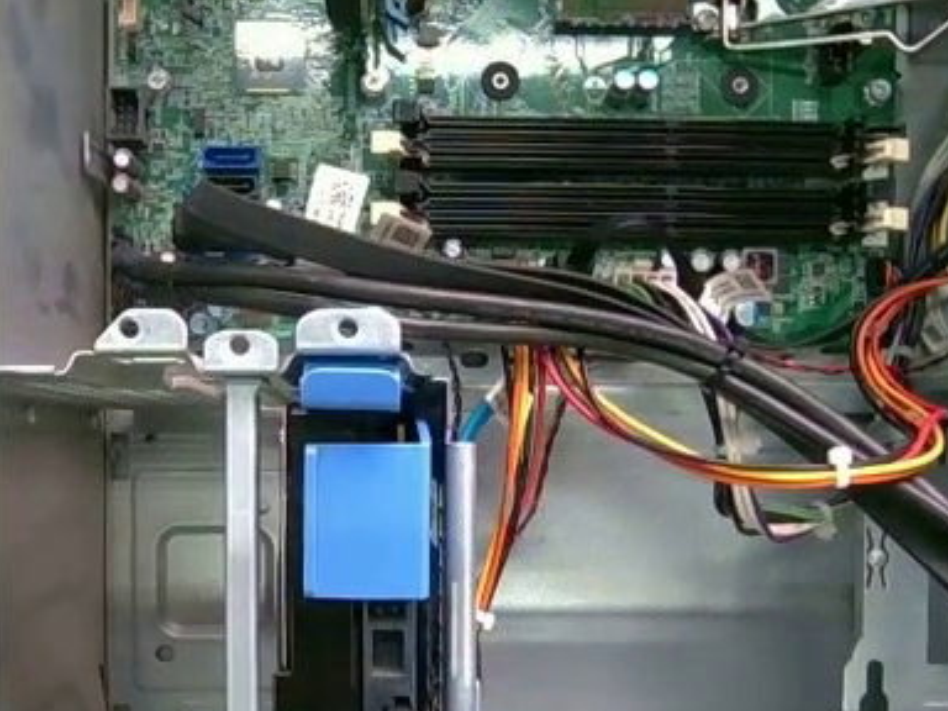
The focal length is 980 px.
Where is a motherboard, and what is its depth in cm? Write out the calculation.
Pixel: (453, 62)
Opposite edges: (108, 13), (887, 130)
Apparent span = √((887 - 108)² + (130 - 13)²) = 788 px
True span ≈ 24.0 cm
Depth = focal length · true span / apparent span = 980 · 24.0 / 788 = 29.8 cm
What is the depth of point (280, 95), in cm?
29.9
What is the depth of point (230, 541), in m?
0.166
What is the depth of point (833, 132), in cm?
29.7
